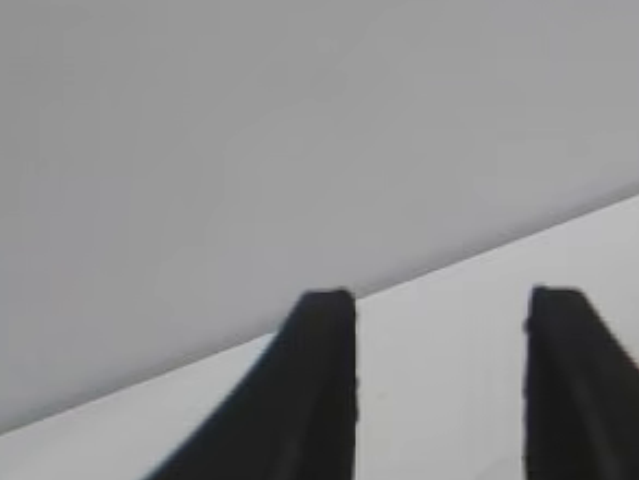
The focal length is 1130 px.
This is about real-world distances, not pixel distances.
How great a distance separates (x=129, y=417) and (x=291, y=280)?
4.51 inches

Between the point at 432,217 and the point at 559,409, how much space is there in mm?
550

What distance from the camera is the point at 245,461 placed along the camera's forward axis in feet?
0.290

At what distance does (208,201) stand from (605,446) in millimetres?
524

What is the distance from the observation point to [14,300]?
60.4 cm

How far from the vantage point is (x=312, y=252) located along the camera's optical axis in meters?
0.639

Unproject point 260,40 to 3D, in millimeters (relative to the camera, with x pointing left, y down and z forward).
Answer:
(29, -99, 559)

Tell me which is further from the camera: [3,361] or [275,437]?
[3,361]

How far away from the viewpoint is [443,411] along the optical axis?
598 millimetres

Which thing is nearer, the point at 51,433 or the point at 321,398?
the point at 321,398

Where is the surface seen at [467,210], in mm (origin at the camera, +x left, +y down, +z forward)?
(-86, -17, 653)

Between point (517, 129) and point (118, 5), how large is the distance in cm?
23.5

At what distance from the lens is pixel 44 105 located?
55.1cm

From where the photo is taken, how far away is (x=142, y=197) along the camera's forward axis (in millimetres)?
593

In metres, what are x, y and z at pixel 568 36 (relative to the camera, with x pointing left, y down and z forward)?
(-0.137, -0.112, 0.607)

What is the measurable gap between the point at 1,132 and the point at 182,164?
3.49 inches

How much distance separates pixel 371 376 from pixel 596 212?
17.7cm

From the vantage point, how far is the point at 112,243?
23.71 inches

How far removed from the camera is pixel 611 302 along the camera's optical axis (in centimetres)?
61.5

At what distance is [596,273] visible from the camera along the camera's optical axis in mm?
644
